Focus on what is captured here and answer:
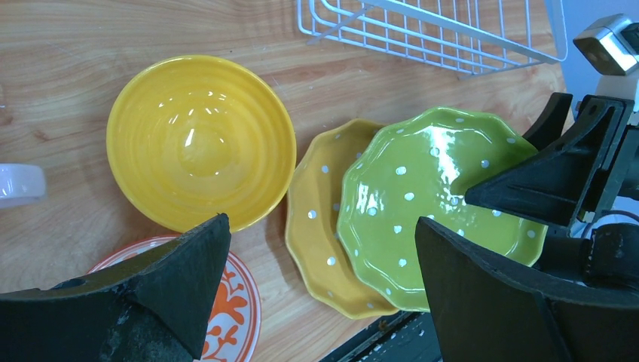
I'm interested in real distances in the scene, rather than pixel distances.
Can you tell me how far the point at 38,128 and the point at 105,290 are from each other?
0.219m

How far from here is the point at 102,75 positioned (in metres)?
0.237

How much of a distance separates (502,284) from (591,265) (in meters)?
0.455

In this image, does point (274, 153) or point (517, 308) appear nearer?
point (517, 308)

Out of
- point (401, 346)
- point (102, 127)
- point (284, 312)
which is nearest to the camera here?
point (102, 127)

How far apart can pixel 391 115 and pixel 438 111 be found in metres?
0.101

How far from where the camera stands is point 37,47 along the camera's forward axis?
220 millimetres

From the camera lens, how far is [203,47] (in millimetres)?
276

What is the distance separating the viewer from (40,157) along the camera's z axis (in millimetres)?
215

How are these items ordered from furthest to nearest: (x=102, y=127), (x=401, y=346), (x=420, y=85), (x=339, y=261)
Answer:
(x=420, y=85) → (x=401, y=346) → (x=339, y=261) → (x=102, y=127)

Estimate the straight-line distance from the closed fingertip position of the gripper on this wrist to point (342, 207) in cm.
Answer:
14.2

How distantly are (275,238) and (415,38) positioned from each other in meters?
0.303

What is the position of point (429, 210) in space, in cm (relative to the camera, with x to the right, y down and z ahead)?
(9.5, 2.4, 29.8)

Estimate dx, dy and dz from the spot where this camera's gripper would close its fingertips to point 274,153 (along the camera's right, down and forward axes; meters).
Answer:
(-0.039, -0.042, 0.110)

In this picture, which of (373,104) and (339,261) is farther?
(373,104)

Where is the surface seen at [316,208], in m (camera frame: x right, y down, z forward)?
(-0.009, 0.023, 0.306)

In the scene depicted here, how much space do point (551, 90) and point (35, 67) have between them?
708 millimetres

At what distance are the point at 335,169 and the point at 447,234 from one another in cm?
21.0

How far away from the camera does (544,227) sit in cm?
29.0

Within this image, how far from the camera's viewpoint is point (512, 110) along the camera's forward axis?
50.6 centimetres

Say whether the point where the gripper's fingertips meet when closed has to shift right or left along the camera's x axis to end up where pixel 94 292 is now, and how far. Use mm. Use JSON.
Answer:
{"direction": "left", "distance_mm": 44}

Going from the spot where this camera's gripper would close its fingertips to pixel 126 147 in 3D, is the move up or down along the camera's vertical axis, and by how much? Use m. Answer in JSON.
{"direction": "up", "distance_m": 0.041}

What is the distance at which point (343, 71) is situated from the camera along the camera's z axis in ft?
1.141

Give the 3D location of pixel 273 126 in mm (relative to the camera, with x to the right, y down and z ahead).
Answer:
(-41, -46, 258)

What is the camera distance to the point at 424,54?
0.411 m

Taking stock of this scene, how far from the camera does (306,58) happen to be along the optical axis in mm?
326

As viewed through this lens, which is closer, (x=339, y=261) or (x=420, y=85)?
(x=339, y=261)
